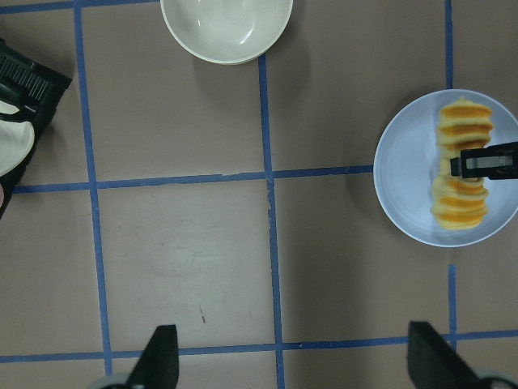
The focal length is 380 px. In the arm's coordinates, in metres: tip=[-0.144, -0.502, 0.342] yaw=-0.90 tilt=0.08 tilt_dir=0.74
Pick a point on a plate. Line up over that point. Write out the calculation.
Plate: pixel (407, 151)
Going straight down, the gripper lands at: (274, 229)
Gap right in the image ~ 0.178 m
Gap up in the image ~ 0.101 m
Image right, in the arm's axes = (cos(yaw), sin(yaw)) = (cos(-0.90), sin(-0.90)) = (0.622, -0.783)
Image up, in the arm's axes = (-sin(yaw), cos(yaw)) = (0.783, 0.622)
Move = gap right * image right + gap up * image up = 0.178 * (0.622, -0.783) + 0.101 * (0.783, 0.622) = (0.190, -0.077) m
Target = tip + move = (-0.144, -0.502) + (0.190, -0.077) = (0.046, -0.579) m
Length of the move = sqrt(0.190**2 + (-0.077)**2) = 0.205 m
Lined up already (within 0.02 m)? 0.205 >= 0.02, so no
